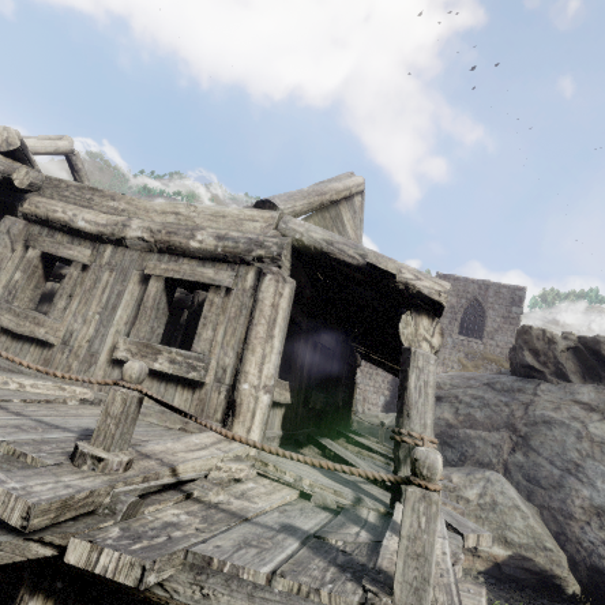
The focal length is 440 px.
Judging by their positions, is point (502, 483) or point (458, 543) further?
point (502, 483)

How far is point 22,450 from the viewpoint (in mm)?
3189

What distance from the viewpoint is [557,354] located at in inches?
589

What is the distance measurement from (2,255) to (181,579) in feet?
20.9

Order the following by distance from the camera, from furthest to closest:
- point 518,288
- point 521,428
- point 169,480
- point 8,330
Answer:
point 518,288 → point 521,428 → point 8,330 → point 169,480

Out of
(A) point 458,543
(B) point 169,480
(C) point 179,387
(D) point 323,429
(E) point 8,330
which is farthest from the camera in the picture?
(D) point 323,429

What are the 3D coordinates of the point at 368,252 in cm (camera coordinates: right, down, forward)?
(81, -61, 525)

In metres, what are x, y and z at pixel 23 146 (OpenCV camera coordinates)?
(-4.53, -2.55, 7.11)

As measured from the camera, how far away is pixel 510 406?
15.1 meters

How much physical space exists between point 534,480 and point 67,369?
12.6 metres

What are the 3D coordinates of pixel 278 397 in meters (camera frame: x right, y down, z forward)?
(-0.34, 1.36, 6.40)

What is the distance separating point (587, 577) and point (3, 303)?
43.9ft

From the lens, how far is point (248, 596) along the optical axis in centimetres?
251

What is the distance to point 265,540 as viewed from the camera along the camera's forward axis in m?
3.11

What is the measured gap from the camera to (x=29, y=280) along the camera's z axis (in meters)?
6.80

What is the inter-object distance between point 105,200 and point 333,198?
396cm

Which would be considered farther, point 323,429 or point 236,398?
point 323,429

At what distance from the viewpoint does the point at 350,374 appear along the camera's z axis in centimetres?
1352

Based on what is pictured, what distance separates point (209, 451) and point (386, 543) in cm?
189

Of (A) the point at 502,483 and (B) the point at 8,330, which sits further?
(A) the point at 502,483

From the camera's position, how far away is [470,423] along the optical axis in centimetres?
1565

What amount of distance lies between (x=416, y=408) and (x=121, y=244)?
472 centimetres

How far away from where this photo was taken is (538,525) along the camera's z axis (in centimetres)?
1111
